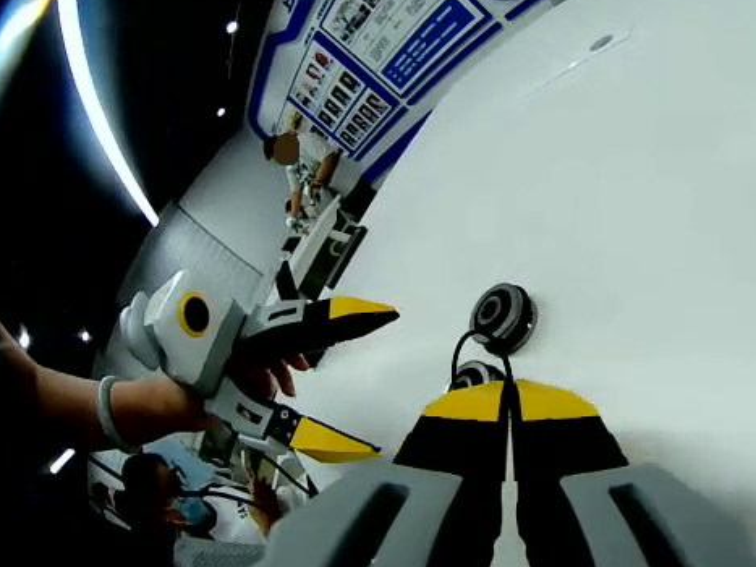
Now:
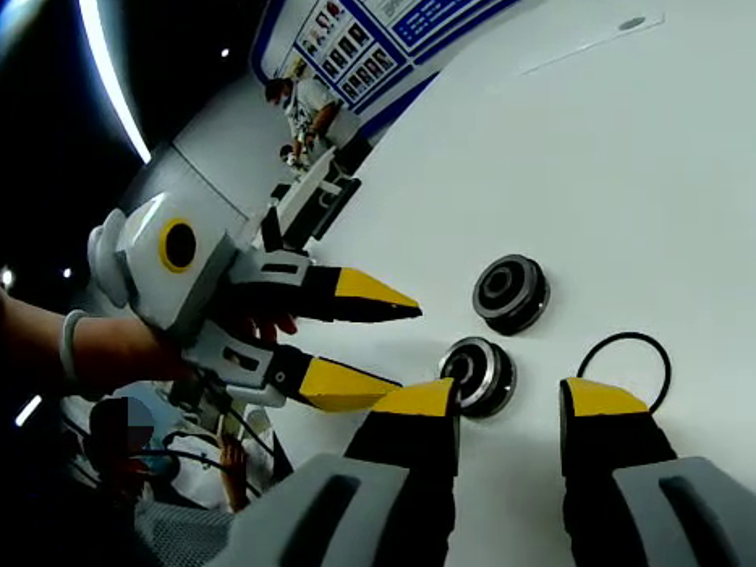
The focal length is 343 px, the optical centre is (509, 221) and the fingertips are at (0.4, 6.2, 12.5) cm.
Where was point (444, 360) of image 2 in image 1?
[449, 384]
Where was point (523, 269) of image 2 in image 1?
[510, 296]
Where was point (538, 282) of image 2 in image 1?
[524, 306]
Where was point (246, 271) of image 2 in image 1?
[255, 326]
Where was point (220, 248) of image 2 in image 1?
[231, 314]
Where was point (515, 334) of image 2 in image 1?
[508, 355]
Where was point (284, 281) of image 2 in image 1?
[287, 321]
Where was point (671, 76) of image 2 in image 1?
[639, 90]
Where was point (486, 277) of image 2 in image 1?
[480, 306]
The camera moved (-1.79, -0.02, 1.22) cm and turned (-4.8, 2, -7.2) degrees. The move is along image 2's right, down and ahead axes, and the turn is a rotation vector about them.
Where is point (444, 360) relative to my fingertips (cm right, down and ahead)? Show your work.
In image 1: (449, 384)
Lens distortion: too large to triangulate
Depth ≈ 17.4 cm
Right of the camera ≈ -3.6 cm
Down from the camera ≈ 7.6 cm
From the fingertips = (right, down, depth) - fingertips = (-3.6, 7.6, 17.4) - (0.4, 6.2, 12.5) = (-4.0, 1.4, 4.9) cm
If I closed now, would that point be between the fingertips? no
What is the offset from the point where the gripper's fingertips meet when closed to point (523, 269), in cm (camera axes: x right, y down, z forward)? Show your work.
In image 1: (510, 296)
Lens distortion: small
Corrected for the turn = (510, 296) rotated by (4.8, -2, 7.2) degrees = (491, 265)
Parallax in x = 491 - 523 = -32 px
Pixels from centre = 491 - 509 = -18 px
Depth = (focal length · move right - pixels from centre · move ahead) / parallax = (343 · (-1.79) - (-18) · 1.22) / (-32) = (-613.97 - (-21.96)) / (-32) = -592.01 / (-32) = 18.5 cm
Right of the camera = (x - centre x) · depth / focal length = (523 - 509) · 18.5 / 343 = 0.8 cm
Down from the camera = (y - centre y) · depth / focal length = (269 - 221) · 18.5 / 343 = 2.6 cm
From the fingertips = (right, down, depth) - fingertips = (0.8, 2.6, 18.5) - (0.4, 6.2, 12.5) = (0.4, -3.6, 6.0) cm
If I closed now, would that point be between the fingertips? no
